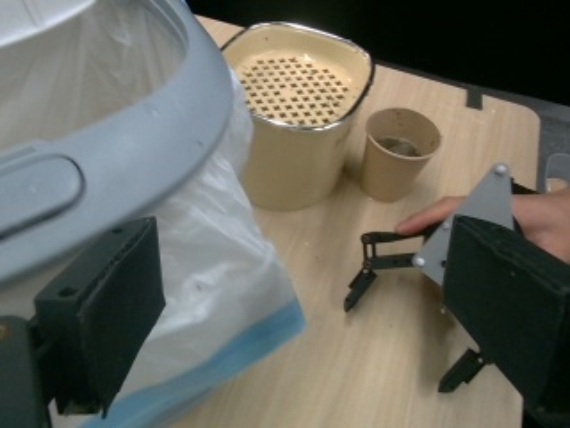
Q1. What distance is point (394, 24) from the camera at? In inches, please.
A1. 49.2 inches

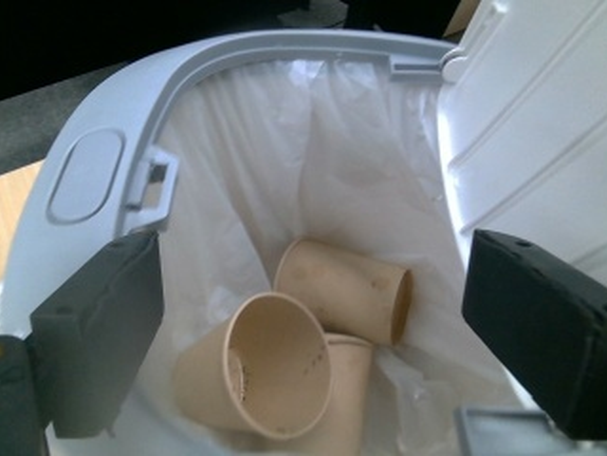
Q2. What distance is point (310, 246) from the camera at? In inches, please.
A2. 11.8 inches

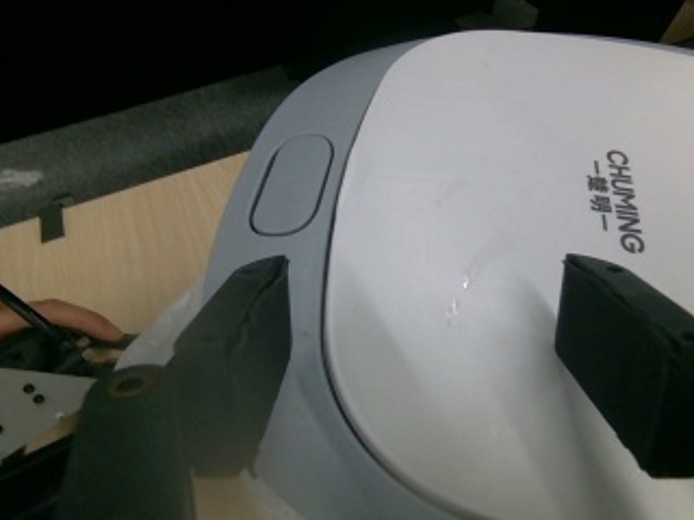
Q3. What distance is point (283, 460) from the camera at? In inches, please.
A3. 4.2 inches

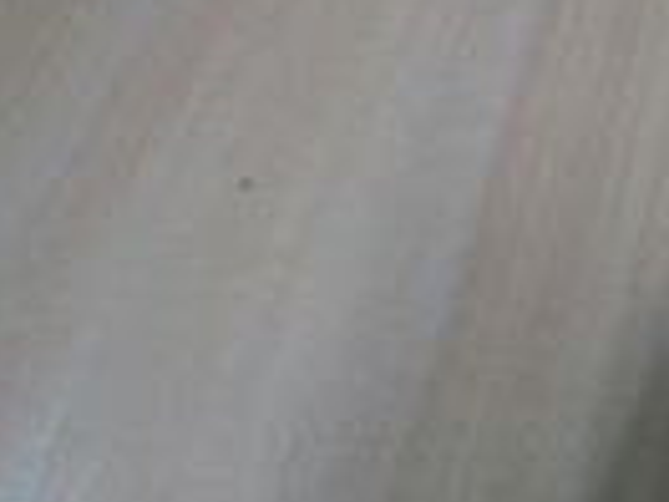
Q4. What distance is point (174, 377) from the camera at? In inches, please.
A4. 4.0 inches

